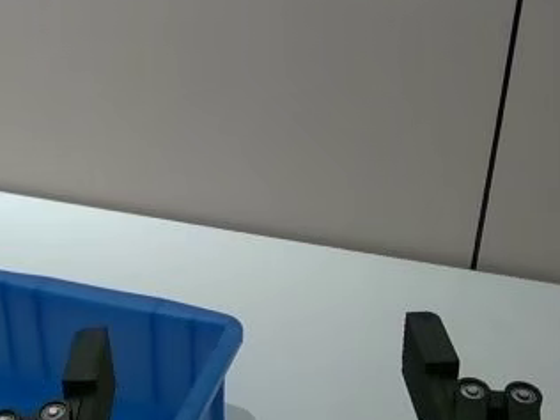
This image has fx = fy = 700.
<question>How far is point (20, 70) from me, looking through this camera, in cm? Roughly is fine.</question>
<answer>I'd say 61 cm.</answer>
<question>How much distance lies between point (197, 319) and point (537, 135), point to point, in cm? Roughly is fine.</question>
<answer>It's about 30 cm.</answer>
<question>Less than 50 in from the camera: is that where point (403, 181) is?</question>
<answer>Yes</answer>
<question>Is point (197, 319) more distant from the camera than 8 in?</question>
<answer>Yes</answer>
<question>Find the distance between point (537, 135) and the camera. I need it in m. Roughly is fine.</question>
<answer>0.53 m.</answer>
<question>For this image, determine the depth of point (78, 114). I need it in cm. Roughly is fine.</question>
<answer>Point (78, 114) sits about 62 cm away.</answer>
